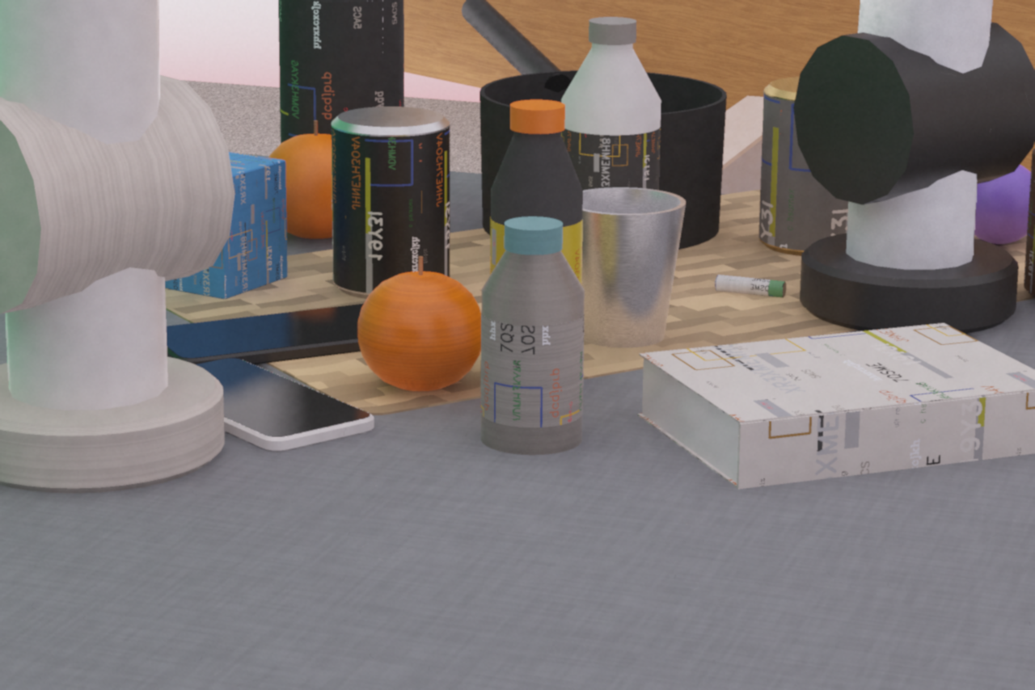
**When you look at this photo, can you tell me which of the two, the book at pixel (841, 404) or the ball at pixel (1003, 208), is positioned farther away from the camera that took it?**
ball

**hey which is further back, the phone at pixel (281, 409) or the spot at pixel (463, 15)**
spot at pixel (463, 15)

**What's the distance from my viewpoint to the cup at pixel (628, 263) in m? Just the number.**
1.52

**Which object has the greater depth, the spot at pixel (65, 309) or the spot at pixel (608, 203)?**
spot at pixel (608, 203)

